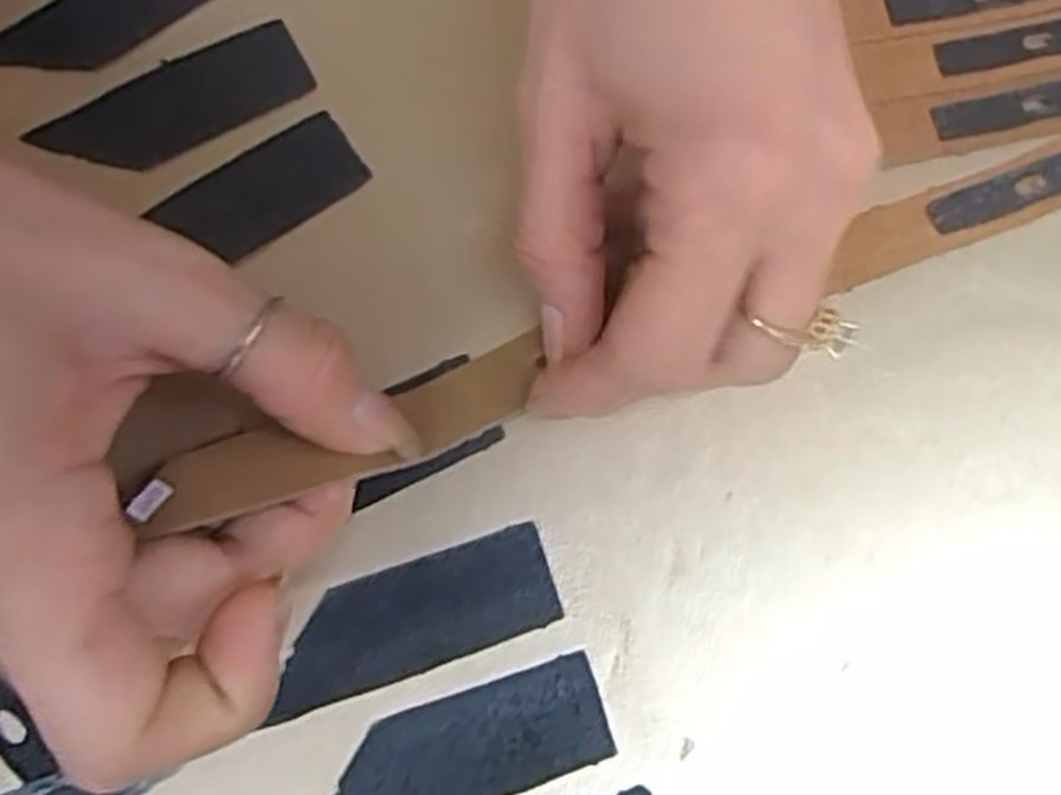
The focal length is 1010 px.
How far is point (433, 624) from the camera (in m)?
0.214
